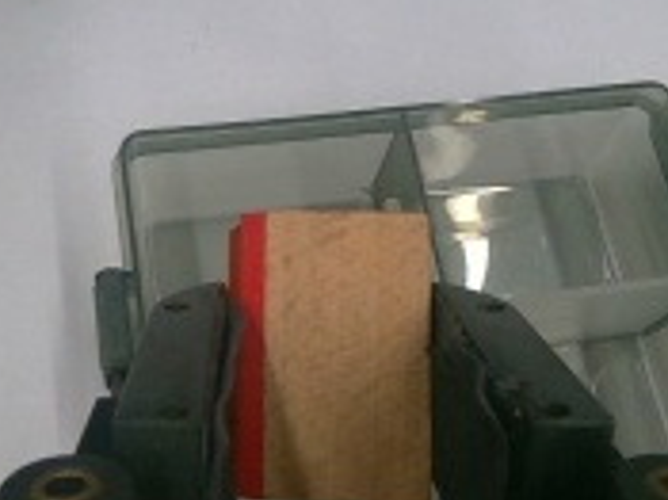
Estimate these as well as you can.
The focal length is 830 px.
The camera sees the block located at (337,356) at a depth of 85 mm.
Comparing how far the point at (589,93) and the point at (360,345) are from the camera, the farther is the point at (589,93).
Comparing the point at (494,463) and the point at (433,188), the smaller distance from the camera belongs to the point at (494,463).
